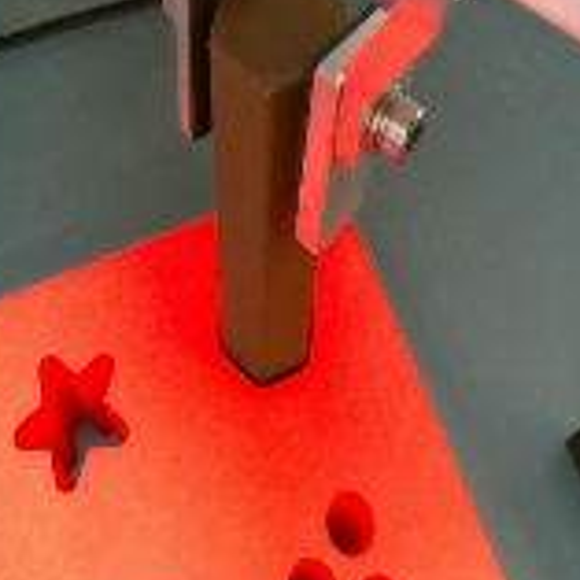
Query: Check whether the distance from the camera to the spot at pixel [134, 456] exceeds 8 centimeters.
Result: Yep.
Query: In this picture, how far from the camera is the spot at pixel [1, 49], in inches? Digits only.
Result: 12.4
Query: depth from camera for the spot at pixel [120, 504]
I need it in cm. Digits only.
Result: 17.8
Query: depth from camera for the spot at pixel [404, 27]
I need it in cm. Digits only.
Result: 10.7
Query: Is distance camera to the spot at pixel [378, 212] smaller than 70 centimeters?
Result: Yep.
